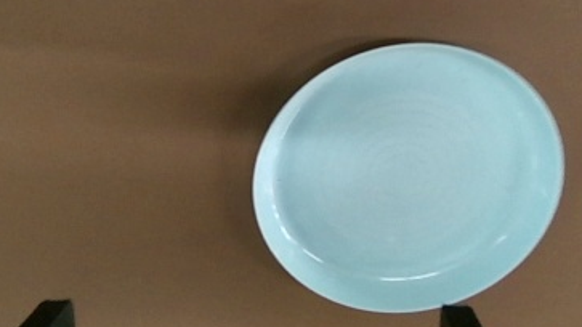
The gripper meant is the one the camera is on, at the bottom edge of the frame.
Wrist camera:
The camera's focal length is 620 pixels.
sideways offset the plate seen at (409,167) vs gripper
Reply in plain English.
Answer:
Just about 3.0 inches to the right.
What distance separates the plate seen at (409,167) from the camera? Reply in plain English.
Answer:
15.1 inches, roughly.
